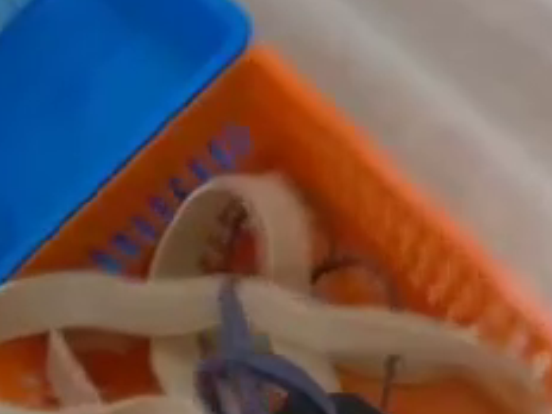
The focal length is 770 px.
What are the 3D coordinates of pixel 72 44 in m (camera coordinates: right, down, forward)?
(-0.078, -0.062, 0.302)

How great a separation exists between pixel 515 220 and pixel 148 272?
105mm

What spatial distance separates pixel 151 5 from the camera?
0.277m

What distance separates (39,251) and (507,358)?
119 millimetres

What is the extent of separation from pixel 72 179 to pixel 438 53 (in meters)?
0.132

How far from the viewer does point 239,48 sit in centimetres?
19.9

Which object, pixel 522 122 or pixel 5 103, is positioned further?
pixel 5 103

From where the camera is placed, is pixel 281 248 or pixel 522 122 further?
pixel 522 122

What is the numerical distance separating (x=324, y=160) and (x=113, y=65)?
122mm

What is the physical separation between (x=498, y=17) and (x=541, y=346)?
12.6 centimetres

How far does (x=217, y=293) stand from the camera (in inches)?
7.80

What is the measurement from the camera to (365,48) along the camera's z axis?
0.260 metres

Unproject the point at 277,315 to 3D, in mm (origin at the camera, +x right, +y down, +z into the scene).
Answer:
(0, 28, 196)

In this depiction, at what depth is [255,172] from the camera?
0.224m

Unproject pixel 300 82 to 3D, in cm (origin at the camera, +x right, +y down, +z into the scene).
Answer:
(0.6, -2.9, 19.0)

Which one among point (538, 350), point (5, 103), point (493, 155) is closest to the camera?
point (538, 350)

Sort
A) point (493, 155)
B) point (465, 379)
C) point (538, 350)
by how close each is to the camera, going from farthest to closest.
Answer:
point (493, 155), point (465, 379), point (538, 350)

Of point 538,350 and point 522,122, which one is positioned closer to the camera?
point 538,350

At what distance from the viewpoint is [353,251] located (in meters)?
0.224

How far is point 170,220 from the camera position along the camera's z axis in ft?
0.714

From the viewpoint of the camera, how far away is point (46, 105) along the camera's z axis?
29.7cm

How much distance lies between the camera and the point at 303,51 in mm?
268

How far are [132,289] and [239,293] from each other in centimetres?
2.9
